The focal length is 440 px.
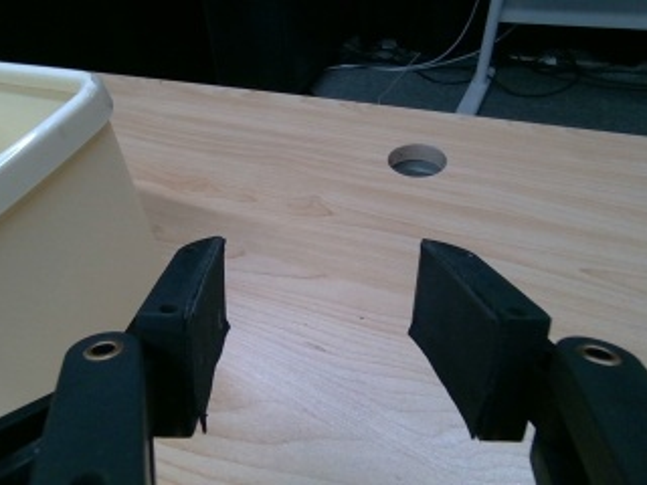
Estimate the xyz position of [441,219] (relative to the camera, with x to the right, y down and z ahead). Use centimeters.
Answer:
(8.7, -1.7, 33.8)

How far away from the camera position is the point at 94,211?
215 millimetres

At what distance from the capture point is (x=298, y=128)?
44.4 centimetres

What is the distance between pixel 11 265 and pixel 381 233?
0.774ft

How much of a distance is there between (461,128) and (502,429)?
1.266 ft

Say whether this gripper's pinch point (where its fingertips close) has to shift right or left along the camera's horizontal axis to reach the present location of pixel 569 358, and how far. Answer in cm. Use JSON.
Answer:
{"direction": "right", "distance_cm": 3.8}

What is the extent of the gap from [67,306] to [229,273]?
117 mm

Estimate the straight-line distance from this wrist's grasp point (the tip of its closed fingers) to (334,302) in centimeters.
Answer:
18.0

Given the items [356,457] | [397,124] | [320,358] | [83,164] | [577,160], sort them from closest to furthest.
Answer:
[83,164] < [356,457] < [320,358] < [577,160] < [397,124]

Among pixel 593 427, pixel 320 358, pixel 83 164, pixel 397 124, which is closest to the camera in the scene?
pixel 593 427

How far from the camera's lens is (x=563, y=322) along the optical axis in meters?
0.271

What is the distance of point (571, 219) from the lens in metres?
0.332

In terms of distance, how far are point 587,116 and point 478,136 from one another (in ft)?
4.577

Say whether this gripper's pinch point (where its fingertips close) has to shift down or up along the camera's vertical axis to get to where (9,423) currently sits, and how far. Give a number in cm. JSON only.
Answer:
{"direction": "down", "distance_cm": 1.8}

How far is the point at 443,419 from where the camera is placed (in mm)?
234

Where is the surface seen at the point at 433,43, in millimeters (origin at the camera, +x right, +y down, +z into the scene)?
(465, -851, 1921)

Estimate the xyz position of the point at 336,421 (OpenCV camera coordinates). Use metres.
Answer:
(0.006, 0.095, 0.235)

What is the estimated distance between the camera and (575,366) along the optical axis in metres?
0.066

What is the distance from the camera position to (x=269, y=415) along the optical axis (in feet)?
0.781

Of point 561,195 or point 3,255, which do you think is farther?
point 561,195

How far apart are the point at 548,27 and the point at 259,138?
6.071ft

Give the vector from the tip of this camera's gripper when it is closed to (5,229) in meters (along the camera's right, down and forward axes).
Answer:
(-0.131, -0.014, 0.057)

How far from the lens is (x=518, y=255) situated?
0.310 meters

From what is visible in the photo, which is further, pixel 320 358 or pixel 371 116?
pixel 371 116

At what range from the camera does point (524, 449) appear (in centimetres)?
22.2

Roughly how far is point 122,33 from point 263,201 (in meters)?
1.244

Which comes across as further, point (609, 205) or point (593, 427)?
point (609, 205)
